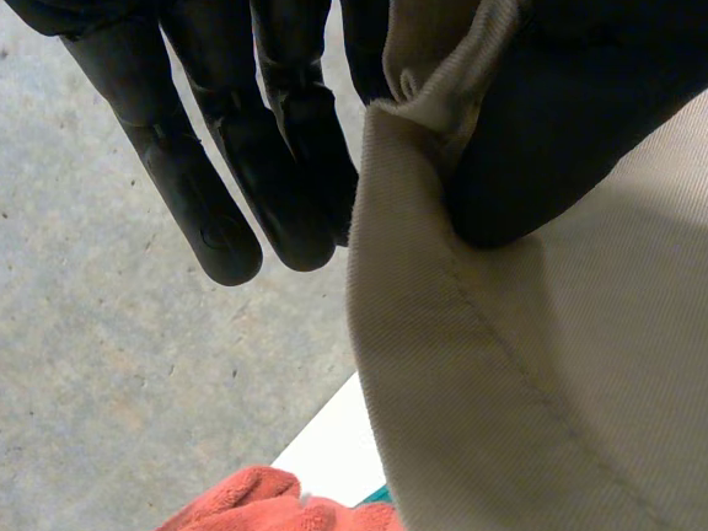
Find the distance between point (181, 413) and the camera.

20 in

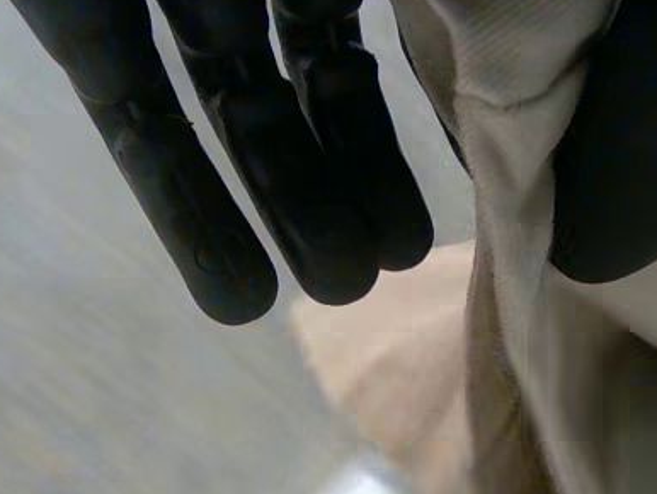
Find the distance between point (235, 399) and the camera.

23 in

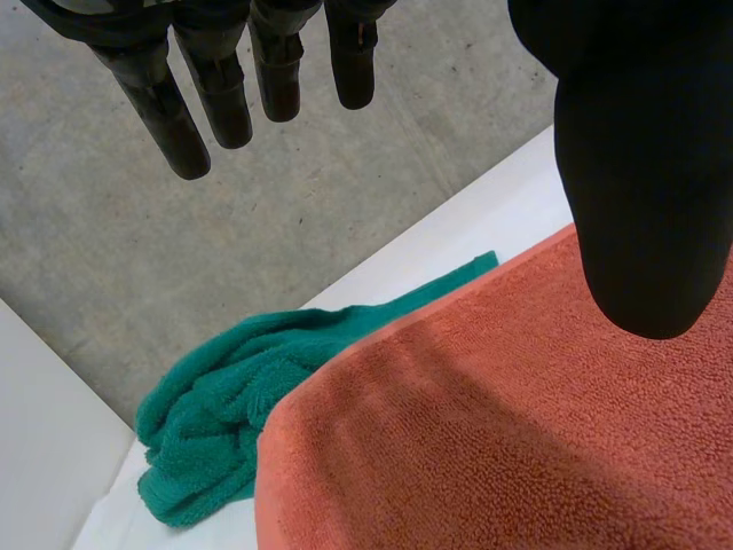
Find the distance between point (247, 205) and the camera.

24 in

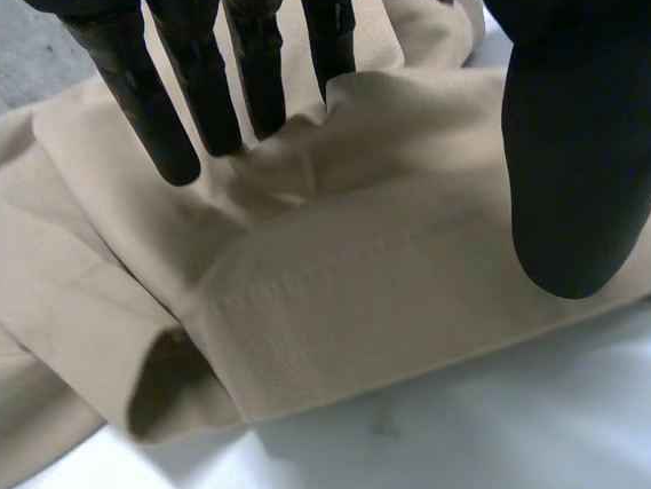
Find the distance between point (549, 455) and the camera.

8 in

